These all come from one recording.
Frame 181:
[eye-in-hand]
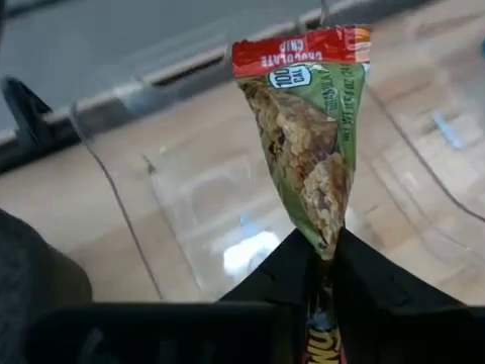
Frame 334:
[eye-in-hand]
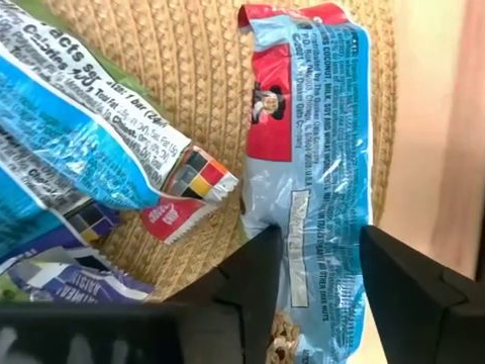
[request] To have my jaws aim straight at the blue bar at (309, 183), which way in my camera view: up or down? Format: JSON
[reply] {"value": "up"}
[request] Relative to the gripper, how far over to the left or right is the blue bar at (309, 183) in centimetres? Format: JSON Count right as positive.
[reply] {"right_cm": -0.5}
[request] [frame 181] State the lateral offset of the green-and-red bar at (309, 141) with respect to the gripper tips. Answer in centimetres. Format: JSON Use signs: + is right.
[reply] {"right_cm": -0.5}
